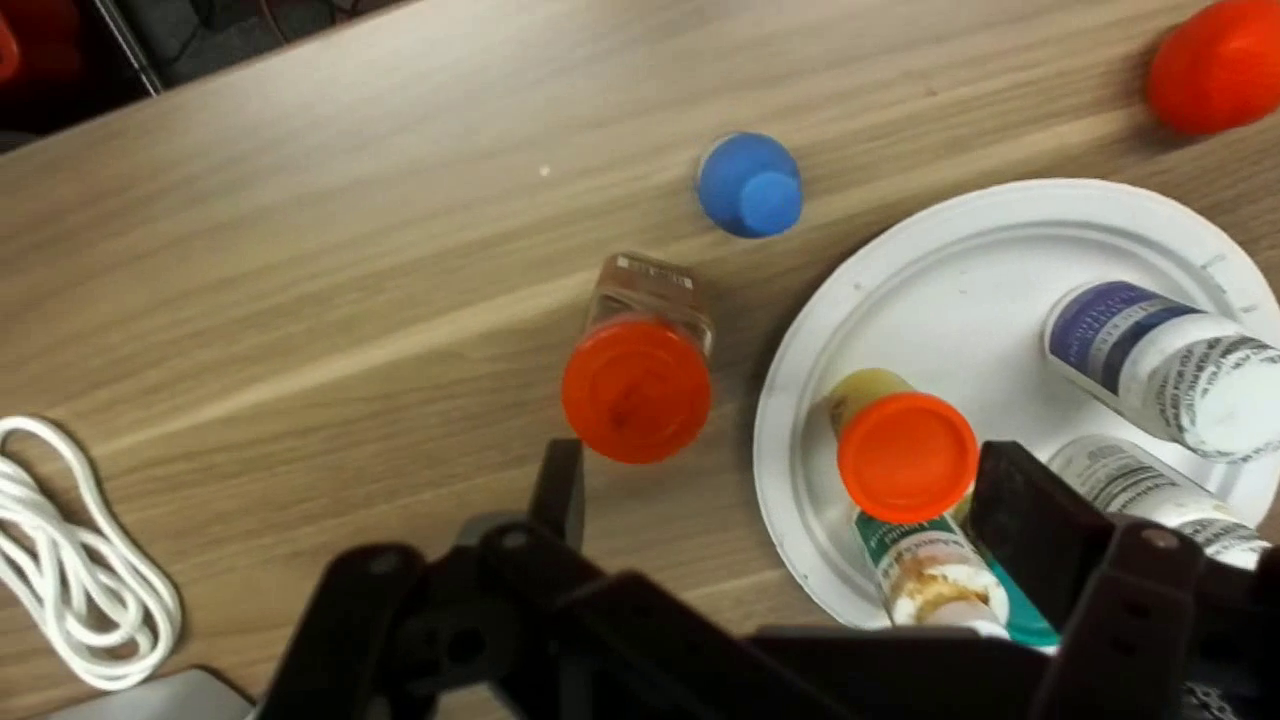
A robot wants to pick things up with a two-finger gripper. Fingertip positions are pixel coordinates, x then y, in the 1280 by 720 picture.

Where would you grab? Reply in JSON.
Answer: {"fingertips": [[540, 349], [738, 369]]}

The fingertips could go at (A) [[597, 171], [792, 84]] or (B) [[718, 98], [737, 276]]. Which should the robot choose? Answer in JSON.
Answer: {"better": "B", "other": "slips"}

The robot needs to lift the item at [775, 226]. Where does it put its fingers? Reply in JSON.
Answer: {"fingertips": [[695, 244], [793, 117]]}

